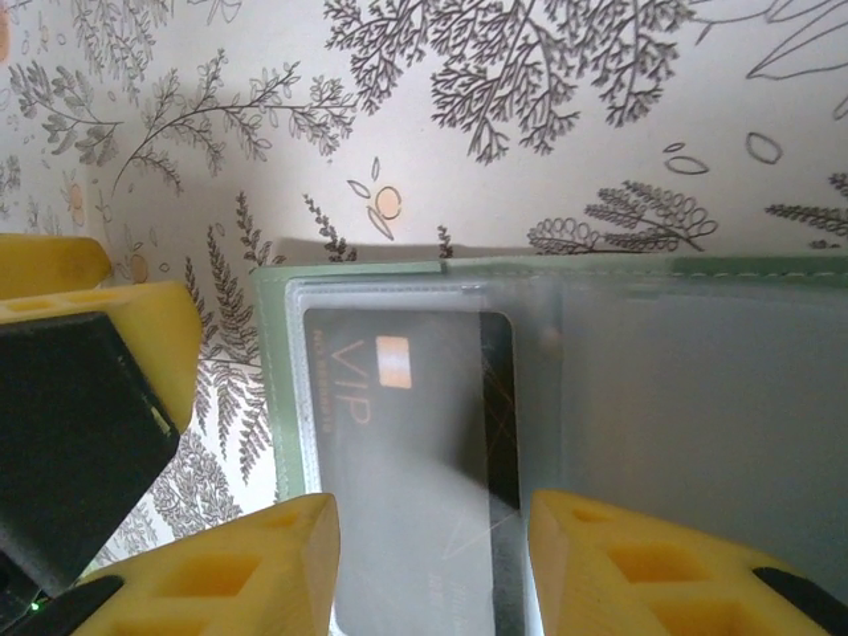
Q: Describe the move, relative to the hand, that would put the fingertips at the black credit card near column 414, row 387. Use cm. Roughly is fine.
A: left: 0 centimeters, up: 1 centimeter, forward: 3 centimeters
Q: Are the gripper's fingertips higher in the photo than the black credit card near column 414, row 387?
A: no
